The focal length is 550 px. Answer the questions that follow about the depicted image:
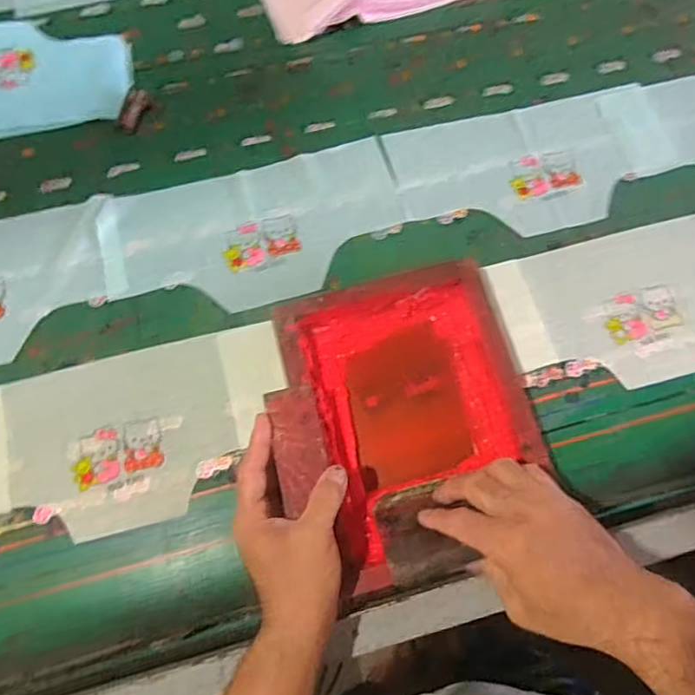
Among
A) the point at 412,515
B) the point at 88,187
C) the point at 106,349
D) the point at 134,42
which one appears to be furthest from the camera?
the point at 134,42

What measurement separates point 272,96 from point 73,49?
261 millimetres

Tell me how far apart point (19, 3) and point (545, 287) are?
30.11 inches

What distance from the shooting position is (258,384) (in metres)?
0.560

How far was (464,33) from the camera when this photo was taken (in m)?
0.705

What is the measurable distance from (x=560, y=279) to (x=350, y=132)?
297mm

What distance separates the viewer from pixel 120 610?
1.664 ft

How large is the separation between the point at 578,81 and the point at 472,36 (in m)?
0.146

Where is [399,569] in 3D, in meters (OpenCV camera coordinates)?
(0.041, 0.169, 0.424)

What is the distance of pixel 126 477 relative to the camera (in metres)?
0.535

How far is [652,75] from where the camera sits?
26.78 inches

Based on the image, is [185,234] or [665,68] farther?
[665,68]

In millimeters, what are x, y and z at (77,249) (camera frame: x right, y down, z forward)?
(-293, -108, 616)

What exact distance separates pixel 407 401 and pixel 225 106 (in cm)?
41.9

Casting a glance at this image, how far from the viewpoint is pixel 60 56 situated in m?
0.699

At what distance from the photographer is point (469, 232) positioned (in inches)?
23.85

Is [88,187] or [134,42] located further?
[134,42]

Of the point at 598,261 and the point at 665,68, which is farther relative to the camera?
the point at 665,68

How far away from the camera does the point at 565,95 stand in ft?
2.229

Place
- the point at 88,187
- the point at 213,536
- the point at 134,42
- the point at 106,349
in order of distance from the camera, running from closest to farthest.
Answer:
the point at 213,536, the point at 106,349, the point at 88,187, the point at 134,42

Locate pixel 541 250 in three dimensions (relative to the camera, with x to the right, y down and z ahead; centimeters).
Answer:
(21.6, -10.8, 60.3)

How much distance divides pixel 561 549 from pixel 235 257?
1.396ft

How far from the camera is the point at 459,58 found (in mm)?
693
